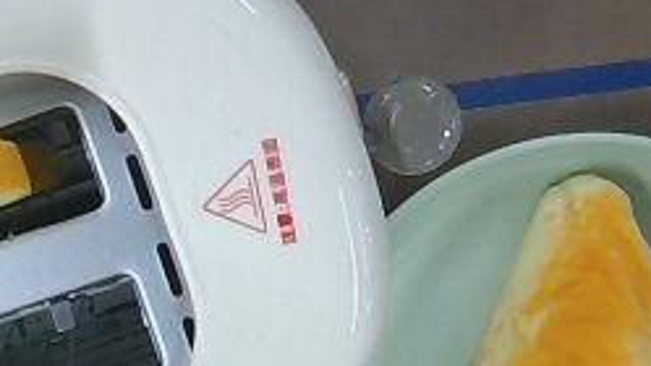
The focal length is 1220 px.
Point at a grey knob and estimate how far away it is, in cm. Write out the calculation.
Pixel: (414, 121)
Edge pixels: (411, 77), (411, 176)
Size in pixels = 176 - 77 = 99 px
Real size ≈ 2.5 cm
Depth = focal length × real size / size in pixels = 1220 × 2.5 / 99 = 30.8 cm
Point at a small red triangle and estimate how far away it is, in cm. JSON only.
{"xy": [236, 194], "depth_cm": 27.8}
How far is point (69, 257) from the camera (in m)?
0.29
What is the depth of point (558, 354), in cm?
40.3
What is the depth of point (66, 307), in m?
0.34
